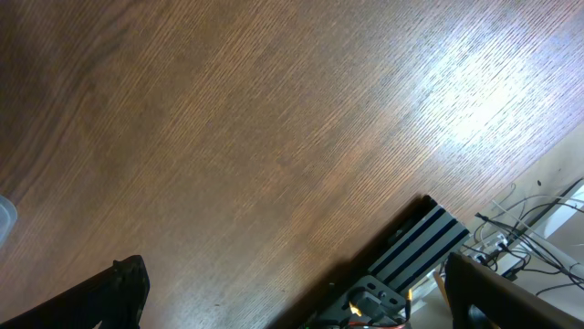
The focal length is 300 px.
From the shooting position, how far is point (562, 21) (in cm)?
25.3

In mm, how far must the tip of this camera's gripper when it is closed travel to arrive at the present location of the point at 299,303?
293

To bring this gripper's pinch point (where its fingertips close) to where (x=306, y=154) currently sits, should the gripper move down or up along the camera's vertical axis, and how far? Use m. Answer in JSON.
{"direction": "up", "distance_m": 0.043}

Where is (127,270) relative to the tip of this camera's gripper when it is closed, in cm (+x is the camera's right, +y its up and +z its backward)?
(-4.6, 0.4, 1.1)

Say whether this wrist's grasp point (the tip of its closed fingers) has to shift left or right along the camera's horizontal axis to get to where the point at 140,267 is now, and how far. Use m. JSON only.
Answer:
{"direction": "left", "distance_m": 0.047}

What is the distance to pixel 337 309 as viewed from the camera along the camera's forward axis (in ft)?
1.079

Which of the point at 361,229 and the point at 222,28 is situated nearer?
the point at 222,28

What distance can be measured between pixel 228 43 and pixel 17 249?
12.68 inches

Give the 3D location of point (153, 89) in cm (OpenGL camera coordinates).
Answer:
(-12.2, 6.7, -26.6)

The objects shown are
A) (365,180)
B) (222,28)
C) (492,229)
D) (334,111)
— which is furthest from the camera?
(492,229)

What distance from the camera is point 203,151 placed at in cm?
28.7

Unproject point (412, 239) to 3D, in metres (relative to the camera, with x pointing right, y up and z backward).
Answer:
(0.126, -0.078, -0.302)

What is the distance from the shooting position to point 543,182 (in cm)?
105.0

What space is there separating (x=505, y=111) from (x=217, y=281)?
0.348m

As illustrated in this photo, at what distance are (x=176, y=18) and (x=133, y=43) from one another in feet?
0.143

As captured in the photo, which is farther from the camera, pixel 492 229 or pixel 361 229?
pixel 492 229

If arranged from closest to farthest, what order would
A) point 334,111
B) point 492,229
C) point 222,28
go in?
point 222,28 < point 334,111 < point 492,229

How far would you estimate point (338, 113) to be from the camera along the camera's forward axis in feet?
0.910

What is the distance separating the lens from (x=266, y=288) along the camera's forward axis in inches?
13.62

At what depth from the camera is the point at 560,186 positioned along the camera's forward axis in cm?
105.3

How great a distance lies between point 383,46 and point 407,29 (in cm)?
2.3

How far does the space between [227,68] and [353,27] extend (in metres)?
0.114

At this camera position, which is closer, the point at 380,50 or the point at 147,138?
the point at 380,50

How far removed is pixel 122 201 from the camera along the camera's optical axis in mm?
304

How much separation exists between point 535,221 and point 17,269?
4.734 ft

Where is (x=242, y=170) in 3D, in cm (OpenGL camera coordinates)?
(-4.7, -0.7, -29.5)

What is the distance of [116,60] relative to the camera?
0.842ft
